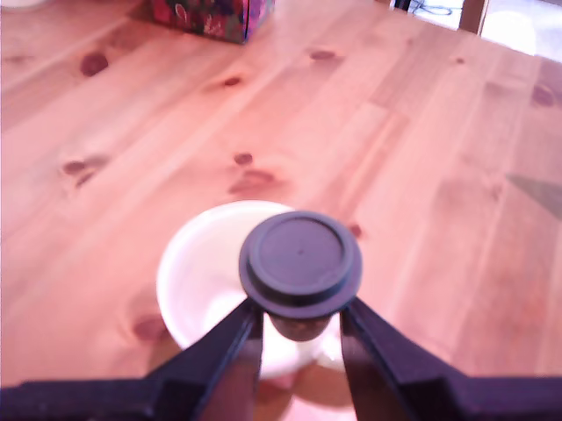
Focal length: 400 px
Does the dark coffee capsule measure wider than 60 mm across? Return JSON. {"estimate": false}
